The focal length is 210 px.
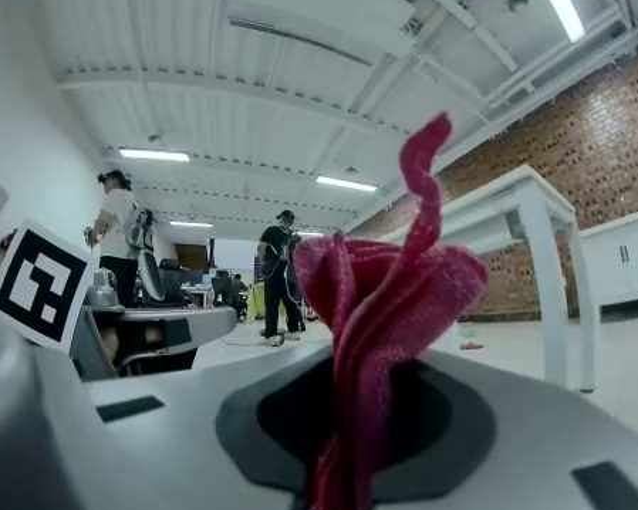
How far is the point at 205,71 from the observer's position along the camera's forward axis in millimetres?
1871

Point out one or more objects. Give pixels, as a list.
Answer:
- cloth [384,303]

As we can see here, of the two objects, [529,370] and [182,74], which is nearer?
[529,370]

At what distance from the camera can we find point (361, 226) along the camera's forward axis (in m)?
5.46

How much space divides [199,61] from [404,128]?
9.229ft

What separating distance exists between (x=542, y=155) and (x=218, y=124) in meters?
4.24

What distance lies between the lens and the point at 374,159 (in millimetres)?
3519

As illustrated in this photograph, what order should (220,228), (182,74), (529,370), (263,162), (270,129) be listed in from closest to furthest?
1. (529,370)
2. (182,74)
3. (270,129)
4. (263,162)
5. (220,228)

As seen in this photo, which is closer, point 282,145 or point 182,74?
point 182,74

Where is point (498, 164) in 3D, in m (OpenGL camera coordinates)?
(2.268, 1.156, -2.020)

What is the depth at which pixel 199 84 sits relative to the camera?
6.283 ft

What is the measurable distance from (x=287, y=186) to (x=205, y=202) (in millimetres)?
2322

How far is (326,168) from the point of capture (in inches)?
151.62

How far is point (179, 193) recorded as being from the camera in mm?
4717

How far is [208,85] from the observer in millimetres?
1948

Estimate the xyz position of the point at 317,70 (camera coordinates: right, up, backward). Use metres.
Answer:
(-0.095, 2.039, -1.922)

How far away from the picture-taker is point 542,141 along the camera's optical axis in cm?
142.5

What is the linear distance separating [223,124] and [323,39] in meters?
1.85
